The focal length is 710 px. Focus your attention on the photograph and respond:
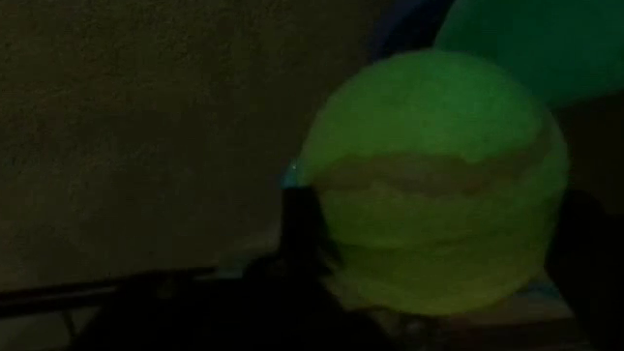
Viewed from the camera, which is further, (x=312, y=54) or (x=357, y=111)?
(x=312, y=54)

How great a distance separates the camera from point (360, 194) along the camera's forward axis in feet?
0.511

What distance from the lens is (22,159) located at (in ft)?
1.555

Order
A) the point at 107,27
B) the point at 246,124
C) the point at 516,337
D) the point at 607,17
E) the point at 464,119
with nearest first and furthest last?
1. the point at 464,119
2. the point at 607,17
3. the point at 107,27
4. the point at 246,124
5. the point at 516,337

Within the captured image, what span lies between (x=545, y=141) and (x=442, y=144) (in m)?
0.025

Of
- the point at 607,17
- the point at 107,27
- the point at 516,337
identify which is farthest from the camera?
the point at 516,337

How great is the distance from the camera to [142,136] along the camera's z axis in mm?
474

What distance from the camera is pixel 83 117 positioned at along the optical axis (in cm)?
46.0

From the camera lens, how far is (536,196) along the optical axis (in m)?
0.156

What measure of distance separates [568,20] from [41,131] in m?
0.330

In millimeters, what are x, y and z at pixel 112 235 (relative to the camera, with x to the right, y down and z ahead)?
(-147, 44, 523)

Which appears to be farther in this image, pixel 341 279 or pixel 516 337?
pixel 516 337

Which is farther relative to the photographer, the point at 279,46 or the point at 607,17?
the point at 279,46

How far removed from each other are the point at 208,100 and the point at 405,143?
0.325 m

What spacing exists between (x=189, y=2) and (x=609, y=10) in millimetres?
235

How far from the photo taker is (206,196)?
0.511 meters

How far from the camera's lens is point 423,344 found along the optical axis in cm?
62.7

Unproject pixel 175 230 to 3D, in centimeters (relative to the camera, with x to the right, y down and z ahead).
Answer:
(-10.1, 4.1, 52.7)

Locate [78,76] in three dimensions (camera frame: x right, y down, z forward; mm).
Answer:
(-147, -62, 442)

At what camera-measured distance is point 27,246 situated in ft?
1.707

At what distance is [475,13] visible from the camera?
0.400 m

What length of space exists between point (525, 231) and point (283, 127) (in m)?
0.335

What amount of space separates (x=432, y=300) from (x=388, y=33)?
0.965ft
